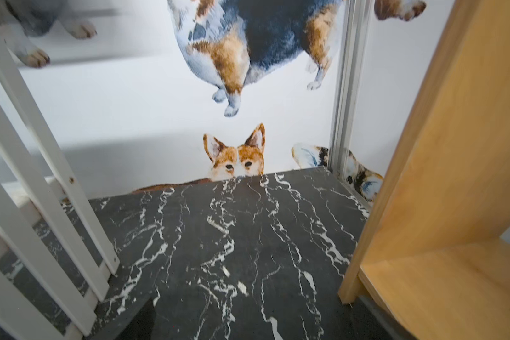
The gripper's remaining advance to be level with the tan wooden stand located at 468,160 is 68 millimetres.
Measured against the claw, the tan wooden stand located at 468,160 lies right.
